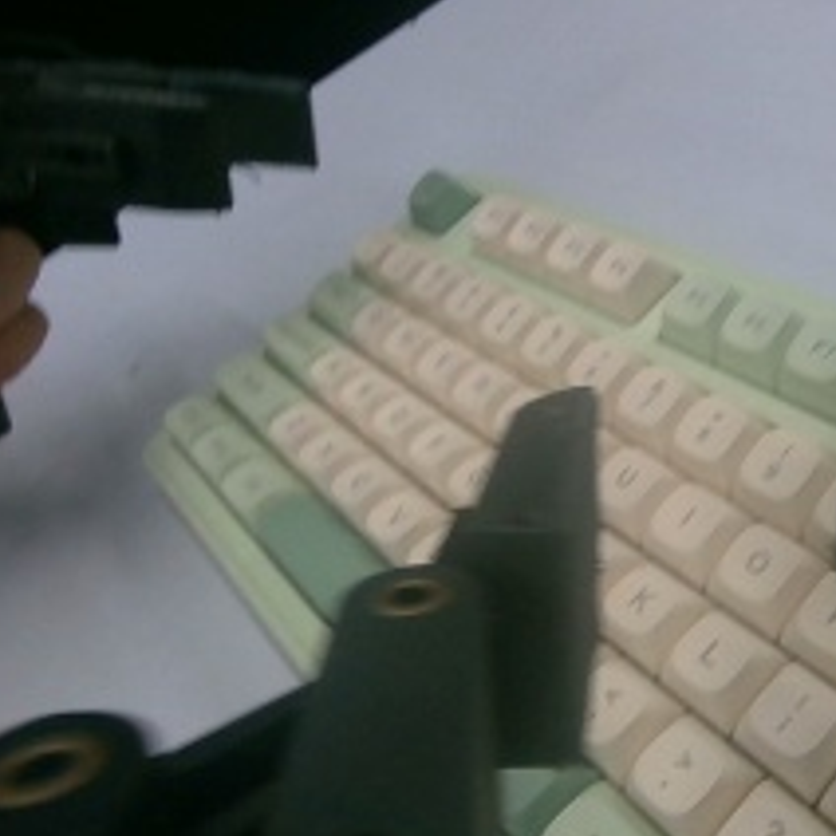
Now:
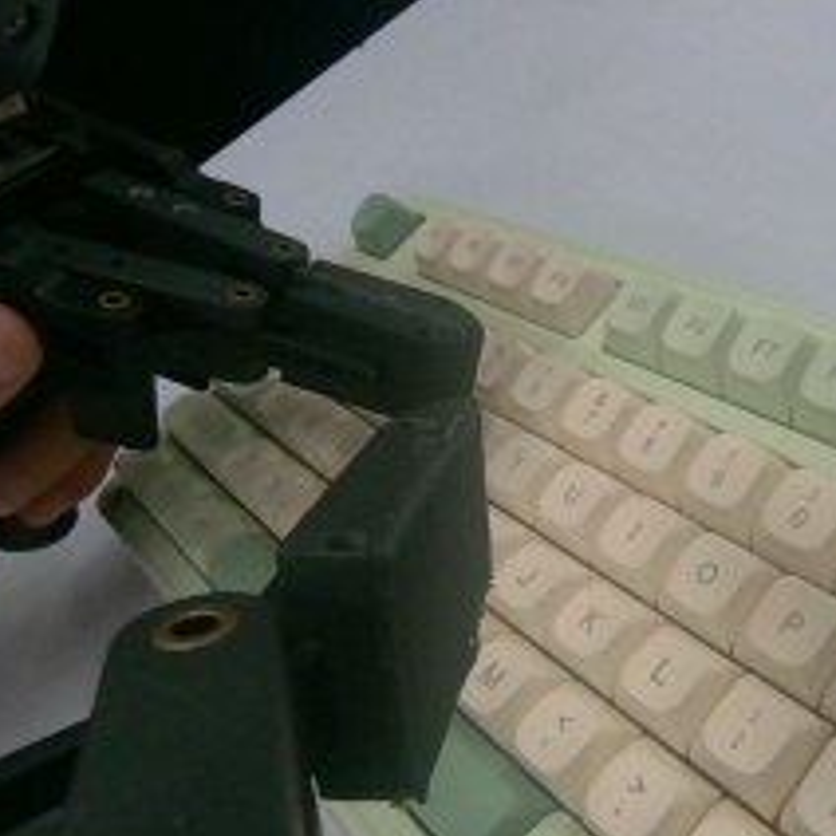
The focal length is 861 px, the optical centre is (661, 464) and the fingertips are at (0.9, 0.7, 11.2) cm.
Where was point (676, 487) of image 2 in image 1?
[729, 477]
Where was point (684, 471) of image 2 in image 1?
[738, 462]
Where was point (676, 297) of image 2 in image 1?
[736, 293]
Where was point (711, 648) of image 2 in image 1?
[758, 635]
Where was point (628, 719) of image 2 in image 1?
[673, 697]
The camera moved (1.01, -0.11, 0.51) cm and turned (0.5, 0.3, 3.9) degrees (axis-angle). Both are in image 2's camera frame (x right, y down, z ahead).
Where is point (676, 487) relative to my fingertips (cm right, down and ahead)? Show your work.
Same point in image 1: (729, 477)
Lens distortion: small
Corrected for the turn = (729, 477) rotated by (-0.5, -0.3, -3.9) degrees = (725, 480)
Shift in x = 725 − 676 = 49 px
Pixels from centre = 725 − 661 = 64 px
Depth = (focal length × move right − pixels from centre × move ahead) / shift = (861 × 1.01 − 64 × 0.51) / 49 = (869.61 − 32.64) / 49 = 836.97 / 49 = 17.1 cm
Right of the camera = (x − centre x) × depth / focal length = (676 − 661) × 17.1 / 861 = 0.3 cm
Down from the camera = (y − centre y) × depth / focal length = (487 − 464) × 17.1 / 861 = 0.5 cm
From the fingertips = (right, down, depth) − fingertips = (0.3, 0.5, 17.1) − (0.9, 0.7, 11.2) = (-0.6, -0.2, 5.9) cm
If I closed now, would that point be between the fingertips? no
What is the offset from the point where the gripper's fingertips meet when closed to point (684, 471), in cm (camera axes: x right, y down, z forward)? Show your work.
Same point in image 1: (738, 462)
Lens distortion: small
Corrected for the turn = (738, 462) rotated by (-0.5, -0.3, -3.9) degrees = (733, 464)
Shift in x = 733 − 684 = 49 px
Pixels from centre = 733 − 661 = 72 px
Depth = (focal length × move right − pixels from centre × move ahead) / shift = (861 × 1.01 − 72 × 0.51) / 49 = (869.61 − 36.72) / 49 = 832.89 / 49 = 17.0 cm
Right of the camera = (x − centre x) × depth / focal length = (684 − 661) × 17.0 / 861 = 0.5 cm
Down from the camera = (y − centre y) × depth / focal length = (471 − 464) × 17.0 / 861 = 0.1 cm
From the fingertips = (right, down, depth) − fingertips = (0.5, 0.1, 17.0) − (0.9, 0.7, 11.2) = (-0.4, -0.6, 5.8) cm
If I closed now, would that point be between the fingertips? no
